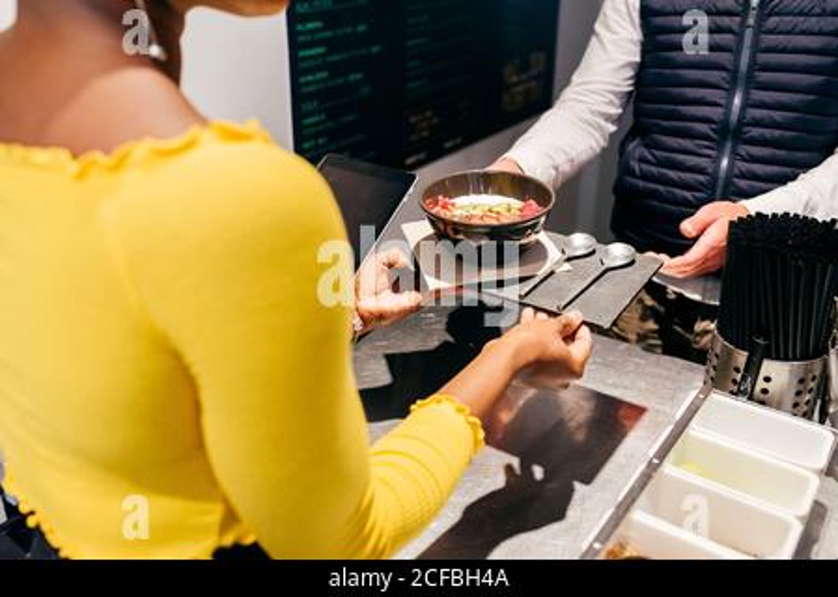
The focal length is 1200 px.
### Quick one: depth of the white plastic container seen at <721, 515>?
121.8 centimeters

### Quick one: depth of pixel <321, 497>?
95.8 centimeters

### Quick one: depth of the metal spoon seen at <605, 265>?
150.5 centimeters

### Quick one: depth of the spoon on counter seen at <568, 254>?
153.2 centimeters

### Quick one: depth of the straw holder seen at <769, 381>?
132.6 centimeters

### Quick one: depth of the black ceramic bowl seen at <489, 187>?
162.4 centimeters

